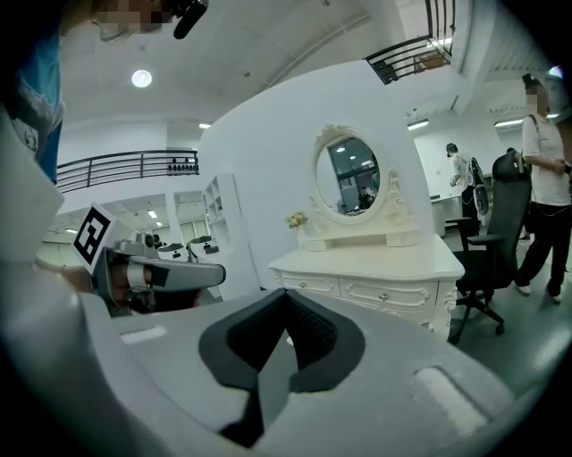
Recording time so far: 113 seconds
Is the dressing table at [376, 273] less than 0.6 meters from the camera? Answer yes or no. yes
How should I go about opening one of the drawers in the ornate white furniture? Grip its knob and pull it straight out gently so the furniture doesn't get jolted.
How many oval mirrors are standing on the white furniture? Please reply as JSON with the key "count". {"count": 1}
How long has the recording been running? 113 seconds
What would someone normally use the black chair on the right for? Sitting at a desk
